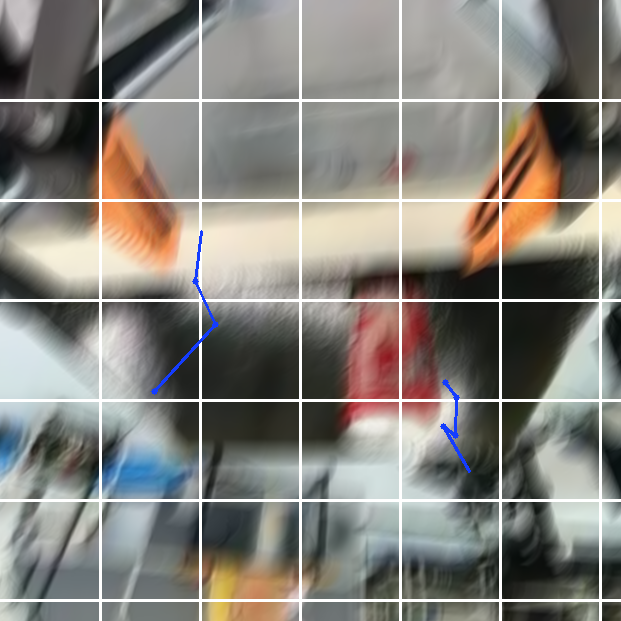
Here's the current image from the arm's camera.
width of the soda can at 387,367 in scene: 5.6 cm.
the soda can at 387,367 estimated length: 11.3 cm.
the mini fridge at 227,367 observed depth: 36.8 cm.
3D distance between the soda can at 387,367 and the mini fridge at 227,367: 20.0 cm.
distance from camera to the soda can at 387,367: 21.9 cm.
